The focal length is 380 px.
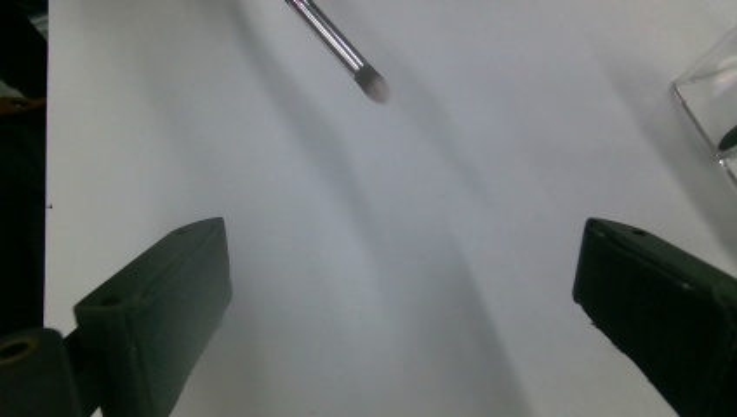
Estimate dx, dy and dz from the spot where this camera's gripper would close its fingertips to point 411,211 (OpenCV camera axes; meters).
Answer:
(0.010, -0.005, 0.055)

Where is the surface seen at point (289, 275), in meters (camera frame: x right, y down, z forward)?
(-0.033, 0.029, 0.161)

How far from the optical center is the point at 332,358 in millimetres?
149

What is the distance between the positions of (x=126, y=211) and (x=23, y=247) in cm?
11.5

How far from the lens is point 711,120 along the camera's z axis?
0.542ft

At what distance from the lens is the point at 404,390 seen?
0.473 ft

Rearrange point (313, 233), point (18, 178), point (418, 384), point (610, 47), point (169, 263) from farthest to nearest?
1. point (18, 178)
2. point (610, 47)
3. point (313, 233)
4. point (418, 384)
5. point (169, 263)

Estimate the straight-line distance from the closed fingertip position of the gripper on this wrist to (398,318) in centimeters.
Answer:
5.6

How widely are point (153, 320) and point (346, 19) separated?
0.19 m

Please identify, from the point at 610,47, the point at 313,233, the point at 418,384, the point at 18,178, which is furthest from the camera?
the point at 18,178

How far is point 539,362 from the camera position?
145 millimetres

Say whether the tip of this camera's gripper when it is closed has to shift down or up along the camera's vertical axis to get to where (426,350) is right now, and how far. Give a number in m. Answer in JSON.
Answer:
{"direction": "down", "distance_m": 0.050}

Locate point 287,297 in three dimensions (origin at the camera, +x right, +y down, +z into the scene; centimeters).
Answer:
(-3.3, 3.8, 15.8)

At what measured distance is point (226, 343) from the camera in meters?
0.15

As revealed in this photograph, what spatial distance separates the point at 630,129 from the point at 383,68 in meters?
0.12

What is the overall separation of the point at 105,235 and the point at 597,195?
221 millimetres

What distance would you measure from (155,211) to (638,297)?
0.18 metres

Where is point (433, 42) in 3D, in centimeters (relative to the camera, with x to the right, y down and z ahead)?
(3.5, -8.6, 19.7)

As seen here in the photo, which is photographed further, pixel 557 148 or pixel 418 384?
pixel 557 148

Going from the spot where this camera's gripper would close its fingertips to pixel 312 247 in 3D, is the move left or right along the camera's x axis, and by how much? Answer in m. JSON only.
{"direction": "left", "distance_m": 0.033}

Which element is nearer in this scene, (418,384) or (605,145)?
(418,384)

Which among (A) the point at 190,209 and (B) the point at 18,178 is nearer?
(A) the point at 190,209

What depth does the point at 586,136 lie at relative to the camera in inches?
6.88

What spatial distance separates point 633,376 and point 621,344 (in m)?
0.09

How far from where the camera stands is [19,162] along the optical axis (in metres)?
0.29

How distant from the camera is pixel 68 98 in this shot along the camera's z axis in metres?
0.20

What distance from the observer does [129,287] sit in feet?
0.20
